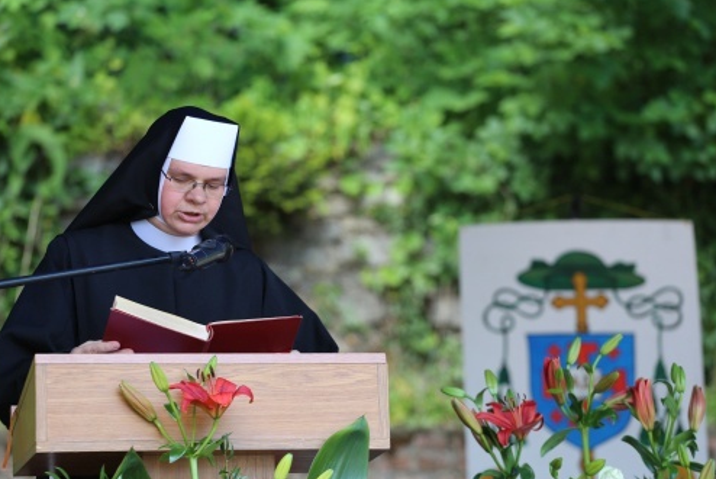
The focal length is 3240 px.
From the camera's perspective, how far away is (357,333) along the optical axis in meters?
16.6

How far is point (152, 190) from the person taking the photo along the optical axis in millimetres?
7379

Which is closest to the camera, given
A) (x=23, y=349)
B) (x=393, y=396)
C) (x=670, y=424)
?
(x=670, y=424)

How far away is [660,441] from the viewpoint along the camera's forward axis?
550cm

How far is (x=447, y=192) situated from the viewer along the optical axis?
1685cm

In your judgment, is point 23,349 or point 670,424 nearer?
point 670,424

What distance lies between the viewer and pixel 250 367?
5.78m

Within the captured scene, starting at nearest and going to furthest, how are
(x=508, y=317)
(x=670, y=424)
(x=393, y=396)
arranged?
1. (x=670, y=424)
2. (x=508, y=317)
3. (x=393, y=396)

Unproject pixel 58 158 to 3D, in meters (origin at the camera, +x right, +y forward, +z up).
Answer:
(-1.44, 15.54, 0.39)

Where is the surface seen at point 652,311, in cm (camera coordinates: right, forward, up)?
(114, 1256, -28)

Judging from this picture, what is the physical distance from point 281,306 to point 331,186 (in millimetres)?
8940

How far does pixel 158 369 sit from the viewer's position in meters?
5.41

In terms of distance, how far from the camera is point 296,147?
16.2m

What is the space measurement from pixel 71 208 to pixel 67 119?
17.6 inches

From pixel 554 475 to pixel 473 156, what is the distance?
11441mm

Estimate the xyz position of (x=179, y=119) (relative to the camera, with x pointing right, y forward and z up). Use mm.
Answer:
(-410, 7422, 274)

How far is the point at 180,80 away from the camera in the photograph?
16.6m

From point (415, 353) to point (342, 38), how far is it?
178 cm

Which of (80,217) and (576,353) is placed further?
(80,217)

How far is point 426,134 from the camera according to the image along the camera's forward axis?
16.8 m

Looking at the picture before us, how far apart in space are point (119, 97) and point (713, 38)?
9.82 ft

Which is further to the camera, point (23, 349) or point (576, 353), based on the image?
point (23, 349)

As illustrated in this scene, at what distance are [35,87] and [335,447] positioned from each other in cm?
1027
